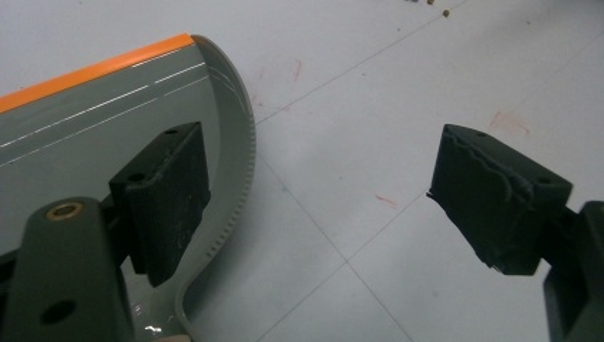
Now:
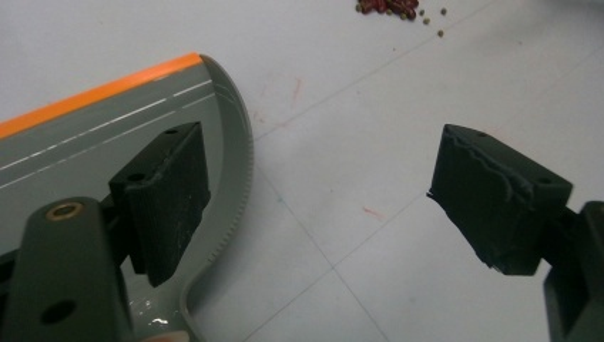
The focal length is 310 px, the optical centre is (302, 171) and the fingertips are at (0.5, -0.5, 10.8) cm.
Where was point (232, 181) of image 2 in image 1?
[232, 169]
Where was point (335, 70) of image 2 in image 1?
[338, 51]
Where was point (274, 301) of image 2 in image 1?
[283, 301]
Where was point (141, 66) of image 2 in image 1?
[125, 48]
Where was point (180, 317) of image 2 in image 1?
[176, 322]
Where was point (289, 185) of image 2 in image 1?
[294, 173]
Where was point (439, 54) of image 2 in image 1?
[445, 34]
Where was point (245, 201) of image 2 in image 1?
[247, 193]
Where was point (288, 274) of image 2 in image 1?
[297, 270]
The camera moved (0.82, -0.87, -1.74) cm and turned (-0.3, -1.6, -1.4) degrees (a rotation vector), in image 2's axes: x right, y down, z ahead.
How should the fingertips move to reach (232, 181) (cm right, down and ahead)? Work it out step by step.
Match in image 1: (232, 169)
Lens distortion: small
Without the rotation = (232, 169) rotated by (0.3, 1.6, 1.4) degrees = (241, 166)
Parallax in y = 166 - 181 = -15 px
Pixels from centre = 166 - 171 = -5 px
Depth = (focal length × move down - pixels from centre × move ahead) / parallax = (310 × (-0.87) - (-5) × (-1.74)) / (-15) = (-269.7 - 8.7) / (-15) = -278.4 / (-15) = 18.6 cm
Right of the camera = (x - centre x) × depth / focal length = (232 - 302) × 18.6 / 310 = -4.2 cm
Down from the camera = (y - centre y) × depth / focal length = (181 - 171) × 18.6 / 310 = 0.6 cm
Offset = (right, down, depth) - fingertips = (-4.2, 0.6, 18.6) - (0.5, -0.5, 10.8) = (-4.7, 1.1, 7.8) cm
Between the fingers? no
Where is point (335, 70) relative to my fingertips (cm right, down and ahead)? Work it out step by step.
Match in image 1: (338, 51)
Lens distortion: small
Without the rotation = (338, 51) rotated by (0.3, 1.6, 1.4) degrees = (350, 50)
Parallax in y = 50 - 70 = -20 px
Pixels from centre = 50 - 171 = -121 px
Depth = (focal length × move down - pixels from centre × move ahead) / parallax = (310 × (-0.87) - (-121) × (-1.74)) / (-20) = (-269.7 - 210.54) / (-20) = -480.24 / (-20) = 24.0 cm
Right of the camera = (x - centre x) × depth / focal length = (335 - 302) × 24.0 / 310 = 2.6 cm
Down from the camera = (y - centre y) × depth / focal length = (70 - 171) × 24.0 / 310 = -7.8 cm
Offset = (right, down, depth) - fingertips = (2.6, -7.8, 24.0) - (0.5, -0.5, 10.8) = (2.1, -7.3, 13.2) cm
Between the fingers? no
